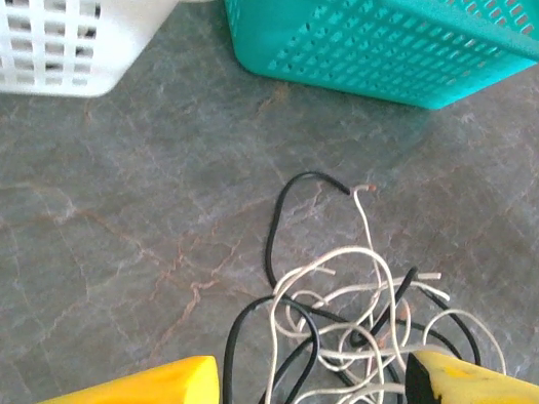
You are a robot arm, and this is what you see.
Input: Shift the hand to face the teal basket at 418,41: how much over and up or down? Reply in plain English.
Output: 6.4 cm to the right and 6.6 cm up to line up with the teal basket at 418,41.
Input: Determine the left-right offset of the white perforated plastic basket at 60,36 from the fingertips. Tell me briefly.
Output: Best guess: 9.3 cm to the left.
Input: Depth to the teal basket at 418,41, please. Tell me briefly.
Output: Somewhere near 24.3 cm.
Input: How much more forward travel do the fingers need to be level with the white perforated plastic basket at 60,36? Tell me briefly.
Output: 9.3 cm.
